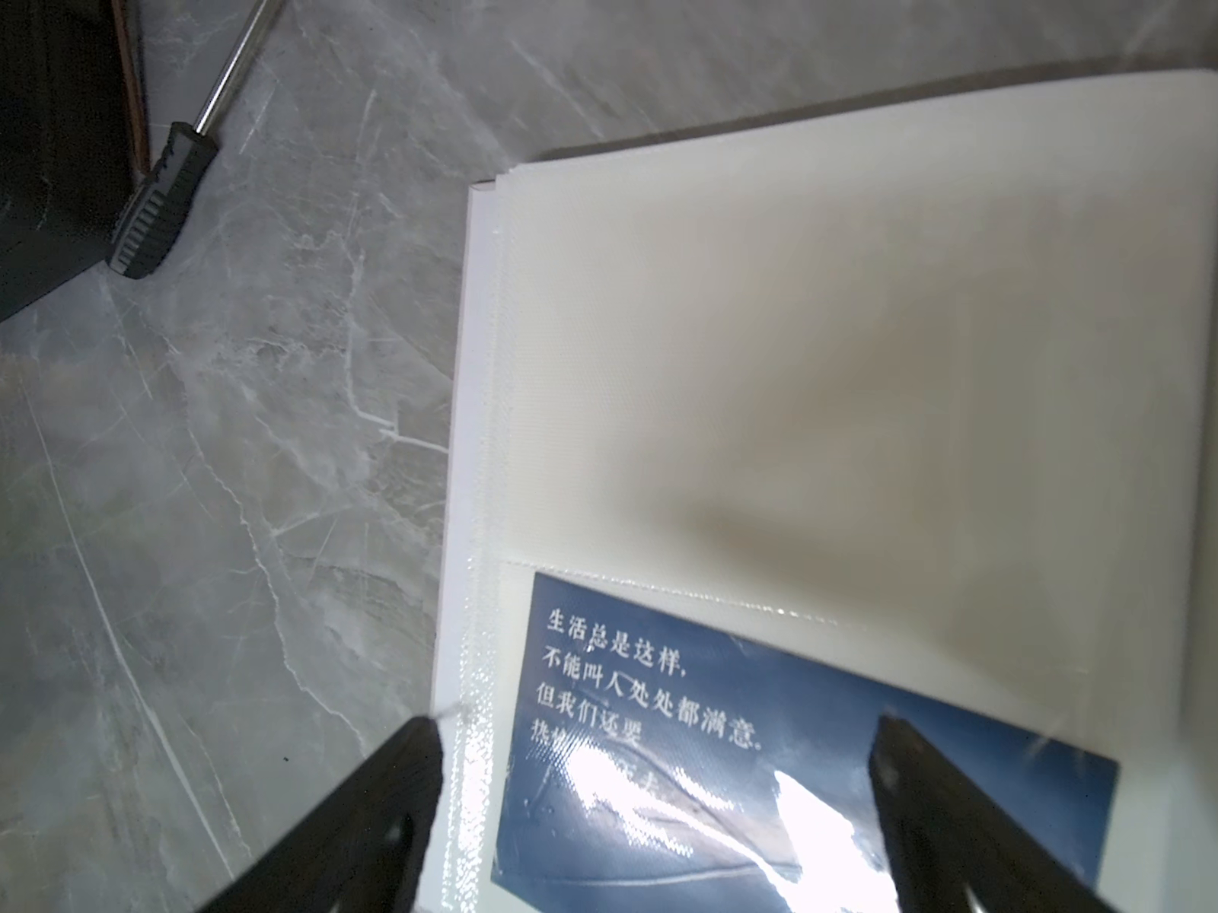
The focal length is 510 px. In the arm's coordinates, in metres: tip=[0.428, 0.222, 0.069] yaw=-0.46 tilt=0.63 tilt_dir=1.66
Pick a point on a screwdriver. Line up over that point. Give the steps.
Screwdriver: at (151, 220)
Spot straight below the gripper: (715, 670)
Gap right in the image ≈ -0.261 m
Gap up in the image ≈ 0.157 m
Image right, in the arm's axes = (cos(yaw), sin(yaw)) = (cos(-0.46), sin(-0.46)) = (0.896, -0.444)
Image up, in the arm's axes = (-sin(yaw), cos(yaw)) = (0.444, 0.896)
Move = gap right * image right + gap up * image up = -0.261 * (0.896, -0.444) + 0.157 * (0.444, 0.896) = (-0.164, 0.257) m
New position = tip + move = (0.428, 0.222) + (-0.164, 0.257) = (0.264, 0.479) m
Length of the move = sqrt((-0.164)^2 + 0.257^2) = 0.305 m
Lined up before the move (within 0.02 m)? 0.305 >= 0.02, so no
